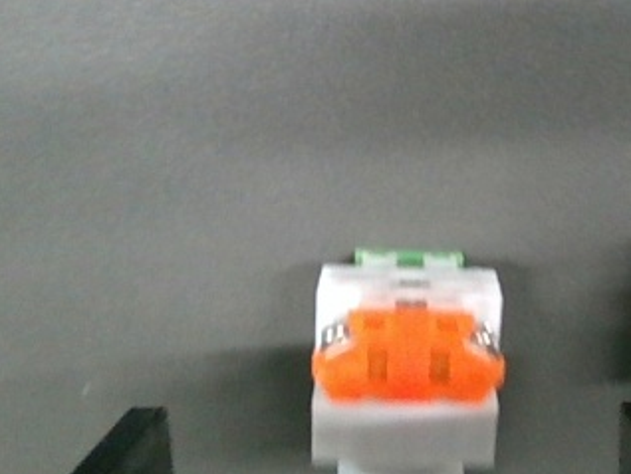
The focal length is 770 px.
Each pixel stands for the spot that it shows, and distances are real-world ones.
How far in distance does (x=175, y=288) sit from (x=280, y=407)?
0.124 ft

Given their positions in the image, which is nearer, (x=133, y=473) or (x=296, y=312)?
(x=133, y=473)

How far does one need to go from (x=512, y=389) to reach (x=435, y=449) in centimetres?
3.6

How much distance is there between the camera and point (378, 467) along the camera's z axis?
0.159 metres

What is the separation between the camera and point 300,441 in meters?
0.192

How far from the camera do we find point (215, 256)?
17.5cm

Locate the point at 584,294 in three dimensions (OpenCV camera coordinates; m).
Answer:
(0.061, 0.013, 0.170)

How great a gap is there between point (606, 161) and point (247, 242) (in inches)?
3.14

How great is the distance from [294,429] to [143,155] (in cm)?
7.3

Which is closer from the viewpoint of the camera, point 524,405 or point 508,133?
point 508,133

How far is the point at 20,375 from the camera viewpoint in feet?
0.627

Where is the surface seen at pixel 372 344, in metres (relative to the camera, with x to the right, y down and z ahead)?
(0.011, 0.020, 0.148)

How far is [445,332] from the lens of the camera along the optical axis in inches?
5.75

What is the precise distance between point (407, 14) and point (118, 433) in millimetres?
95

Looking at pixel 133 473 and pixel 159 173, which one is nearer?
pixel 133 473

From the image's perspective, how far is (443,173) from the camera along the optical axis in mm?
162

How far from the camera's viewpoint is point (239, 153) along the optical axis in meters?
0.165

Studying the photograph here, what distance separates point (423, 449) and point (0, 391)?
10.0cm

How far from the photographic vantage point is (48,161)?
6.70 inches

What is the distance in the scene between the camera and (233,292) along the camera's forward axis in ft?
0.584

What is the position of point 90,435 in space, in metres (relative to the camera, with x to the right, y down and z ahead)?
(-0.052, 0.046, 0.196)
